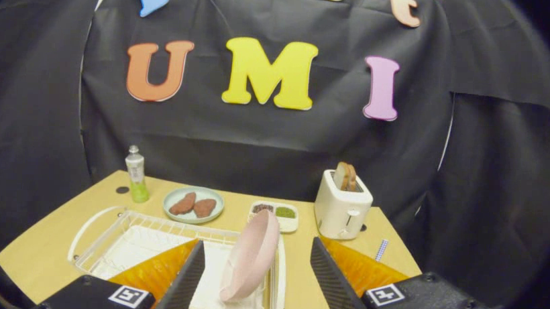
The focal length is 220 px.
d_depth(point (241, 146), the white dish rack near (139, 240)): 0.423m.
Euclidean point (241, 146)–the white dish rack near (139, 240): 0.551m.
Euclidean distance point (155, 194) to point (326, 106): 0.761m.
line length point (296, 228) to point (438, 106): 0.921m.
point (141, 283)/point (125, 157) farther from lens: Point (125, 157).
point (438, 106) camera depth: 0.797m.
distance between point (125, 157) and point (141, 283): 1.003m.
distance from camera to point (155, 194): 0.706m.
